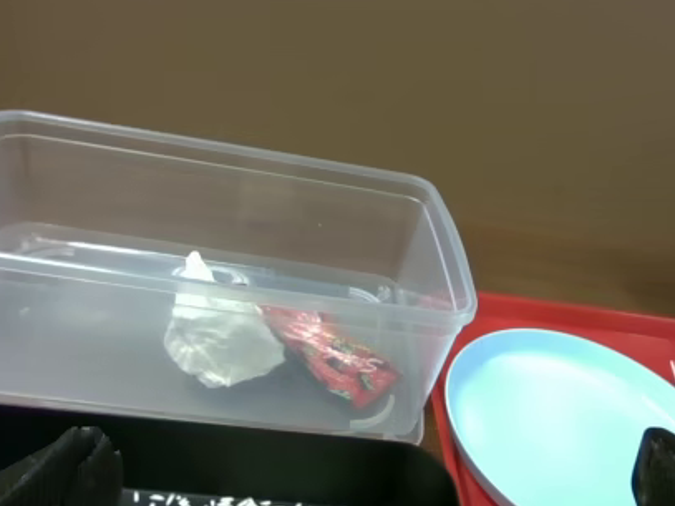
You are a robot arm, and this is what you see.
Locate the red printed wrapper and estimate the distance from the camera (m).
332,359, 0.276 meters
